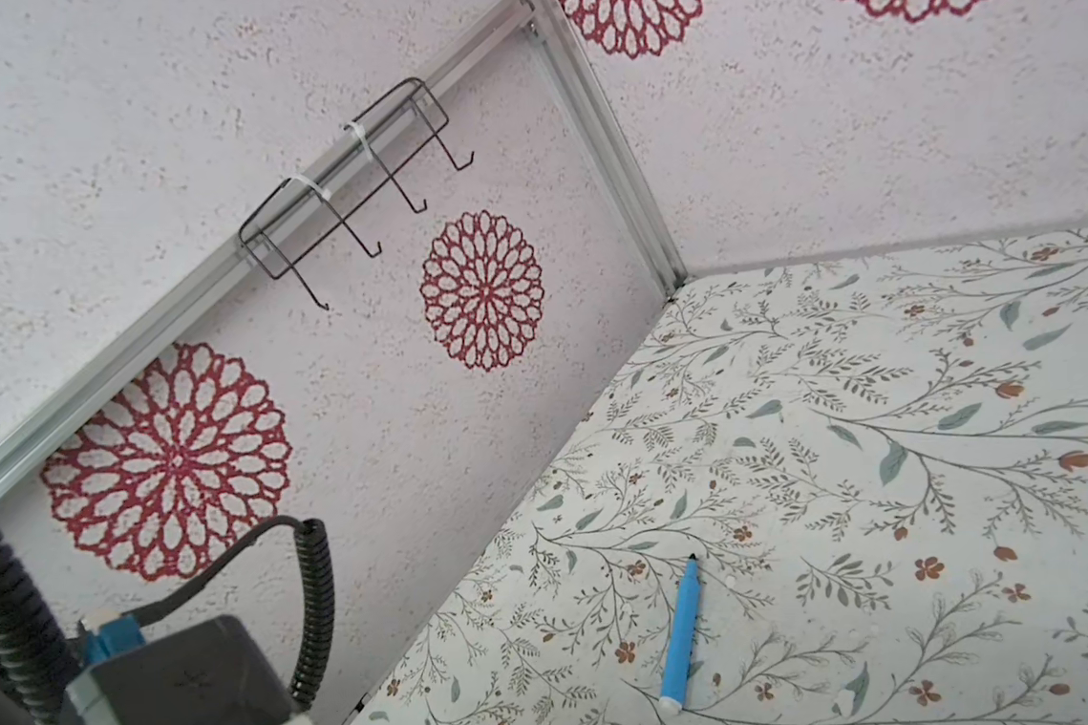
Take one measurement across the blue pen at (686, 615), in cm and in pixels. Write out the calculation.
Physical span ~ 11.7 cm
Edge pixels: (669, 716), (696, 558)
Span in pixels = sqrt((696 - 669)**2 + (716 - 558)**2) = 160 px
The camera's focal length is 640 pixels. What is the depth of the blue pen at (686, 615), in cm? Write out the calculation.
Depth = focal length * physical span / span in pixels = 640 * 11.7 / 160 = 46.8 cm
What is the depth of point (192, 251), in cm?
57.9
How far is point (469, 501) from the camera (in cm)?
77.4
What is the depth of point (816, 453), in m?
0.513
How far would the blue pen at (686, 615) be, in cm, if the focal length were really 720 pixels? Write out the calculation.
Depth = focal length * physical span / span in pixels = 720 * 11.7 / 160 = 52.6 cm
